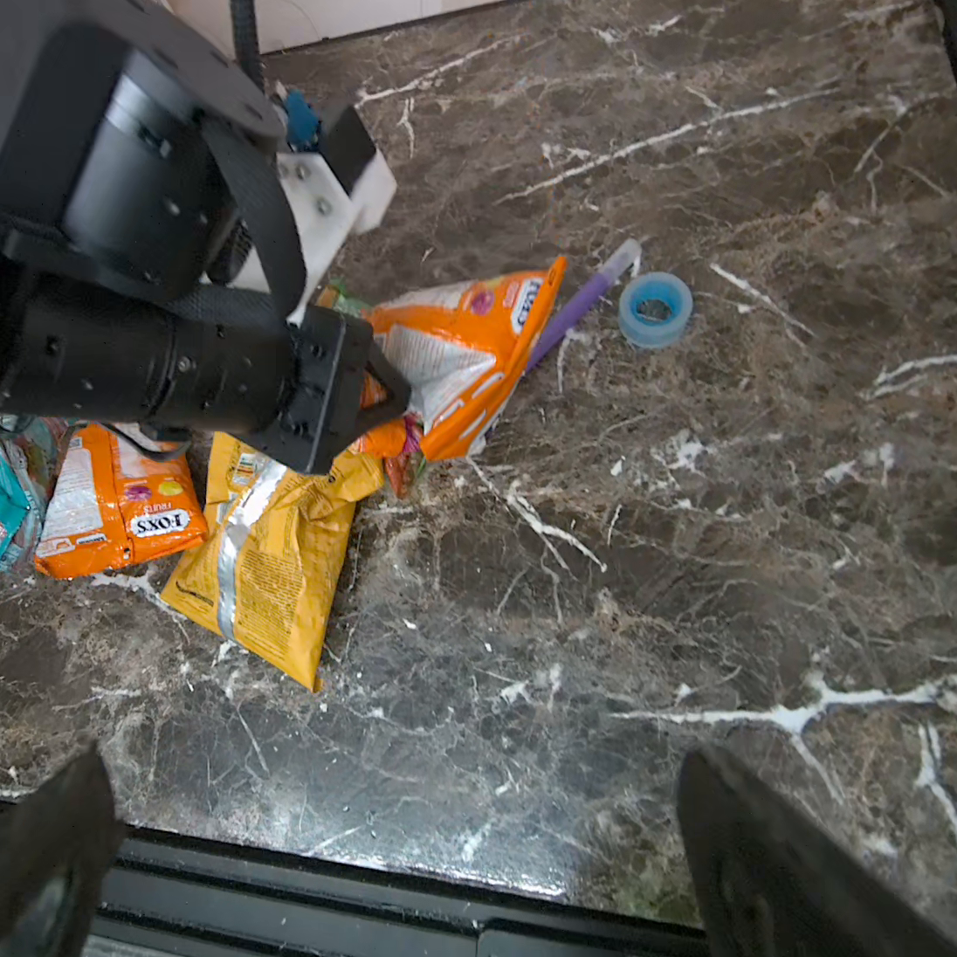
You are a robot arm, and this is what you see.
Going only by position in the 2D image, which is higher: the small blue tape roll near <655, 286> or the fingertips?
The small blue tape roll near <655, 286>.

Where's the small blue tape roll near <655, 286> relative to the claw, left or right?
Right.

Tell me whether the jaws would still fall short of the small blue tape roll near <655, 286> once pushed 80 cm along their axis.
No.

